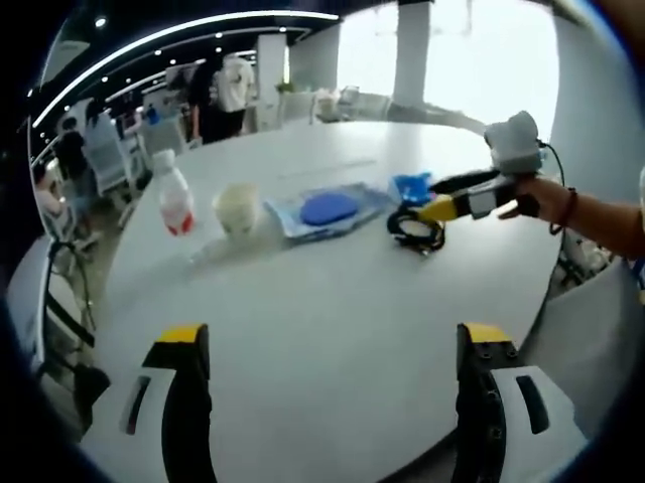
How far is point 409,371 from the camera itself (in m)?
0.180

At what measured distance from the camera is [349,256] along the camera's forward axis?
1.022ft

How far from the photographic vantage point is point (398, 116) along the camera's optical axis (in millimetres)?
2210

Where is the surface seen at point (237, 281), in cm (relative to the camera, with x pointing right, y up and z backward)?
(-12.8, -6.1, -26.8)

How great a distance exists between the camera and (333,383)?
17.4 cm

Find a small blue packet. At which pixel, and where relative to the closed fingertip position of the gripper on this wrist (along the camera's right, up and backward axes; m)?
(411,185), offset (0.176, 0.160, -0.306)

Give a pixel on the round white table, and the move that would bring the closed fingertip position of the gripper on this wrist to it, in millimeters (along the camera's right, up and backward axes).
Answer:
(302, 302), offset (-32, -30, -125)

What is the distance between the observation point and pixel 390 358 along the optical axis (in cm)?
19.3

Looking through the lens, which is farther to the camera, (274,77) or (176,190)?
(274,77)

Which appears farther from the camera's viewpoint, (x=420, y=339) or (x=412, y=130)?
(x=412, y=130)

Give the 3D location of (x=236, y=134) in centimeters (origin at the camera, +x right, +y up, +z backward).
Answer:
(-116.6, 125.4, -223.6)

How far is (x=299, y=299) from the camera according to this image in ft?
0.829

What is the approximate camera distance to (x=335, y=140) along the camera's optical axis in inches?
31.08

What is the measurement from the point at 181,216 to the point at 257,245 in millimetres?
128

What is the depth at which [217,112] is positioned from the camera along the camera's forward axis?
194.0 centimetres

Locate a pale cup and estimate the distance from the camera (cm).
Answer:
(237, 206), 26.6 cm

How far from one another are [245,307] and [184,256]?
16.0 centimetres

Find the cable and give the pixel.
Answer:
(415, 229)

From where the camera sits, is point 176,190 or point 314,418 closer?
point 314,418

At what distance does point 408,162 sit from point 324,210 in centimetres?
41.1

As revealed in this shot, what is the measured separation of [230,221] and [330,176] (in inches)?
12.09

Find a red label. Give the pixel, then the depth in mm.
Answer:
[185, 221], 239 mm
